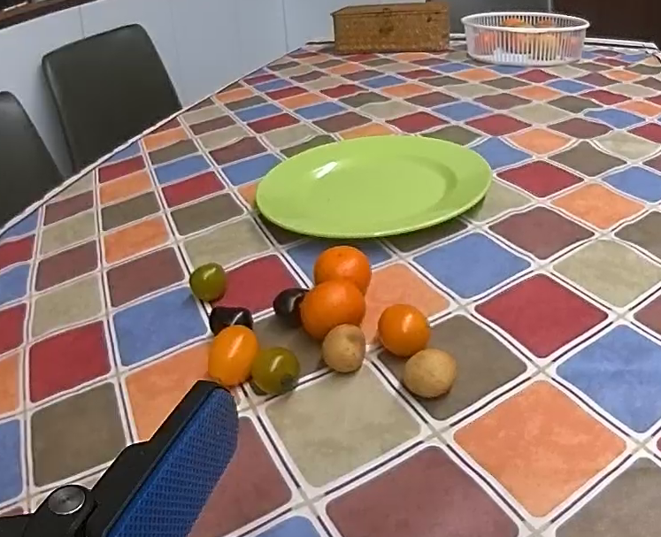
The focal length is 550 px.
Depth reading at pixel <26, 306>, in meters?

0.435 m

What's the camera's distance to pixel <94, 48>, in meters?

1.192 m

What's the range from the camera to pixel <456, 536>, in meters?

0.219 m

Give me the depth of pixel <26, 371>. Give it in meters.

0.358 m

Do you think pixel <361, 38> or pixel <69, 400> is closer to the camera?

Pixel <69, 400>

How far away does pixel <433, 60> sit from the point where this was shot, in meters?

1.003 m

Roughly how far is pixel <94, 48> from pixel <361, 38> in the actual scene, in meters?

0.672 m

